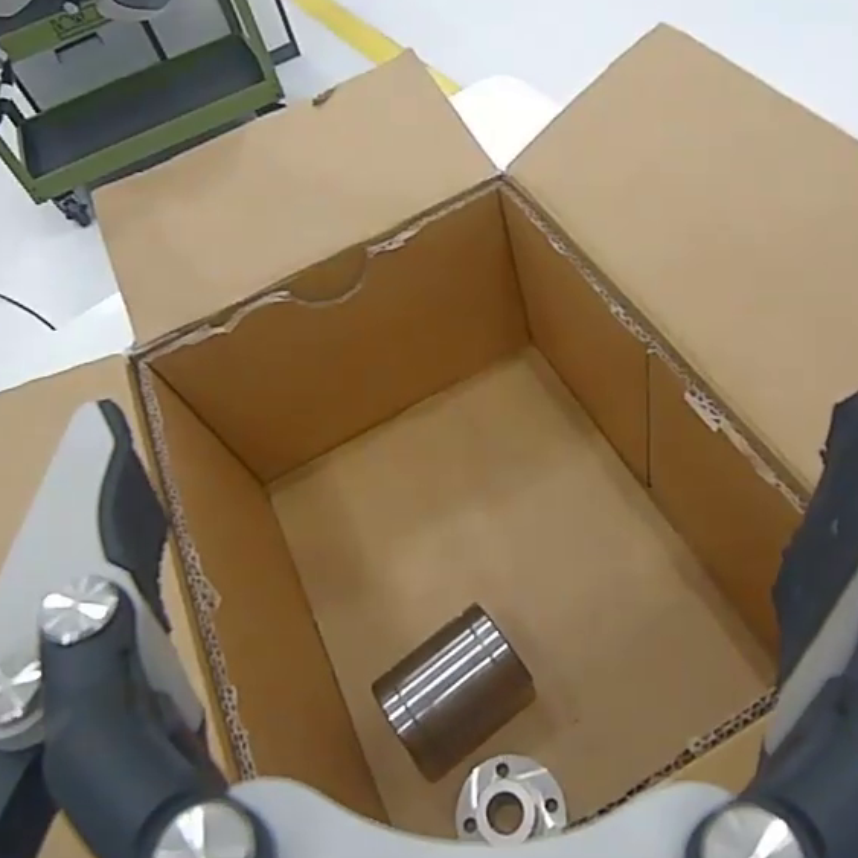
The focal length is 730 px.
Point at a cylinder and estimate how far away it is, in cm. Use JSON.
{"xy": [454, 689], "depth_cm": 36.0}
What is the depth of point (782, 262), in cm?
30.4
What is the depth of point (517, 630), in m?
0.42
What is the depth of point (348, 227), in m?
0.41
